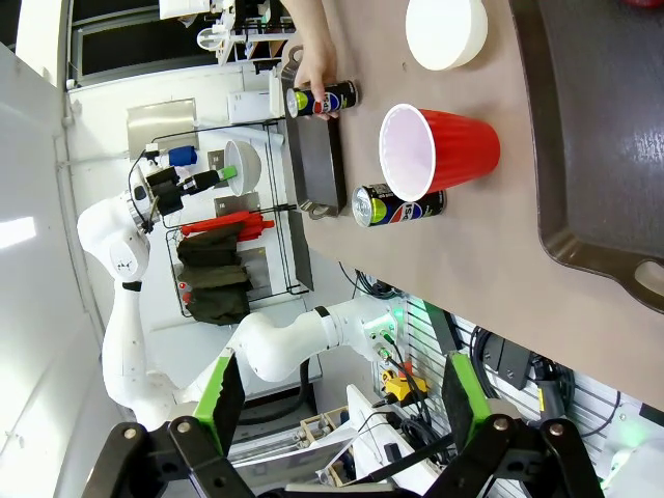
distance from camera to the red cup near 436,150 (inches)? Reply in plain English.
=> Its depth is about 12.6in.
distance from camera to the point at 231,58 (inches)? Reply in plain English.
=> Its depth is about 139.7in.
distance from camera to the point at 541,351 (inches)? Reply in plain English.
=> Its depth is about 14.5in.
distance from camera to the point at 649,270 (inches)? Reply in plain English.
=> Its depth is about 9.0in.
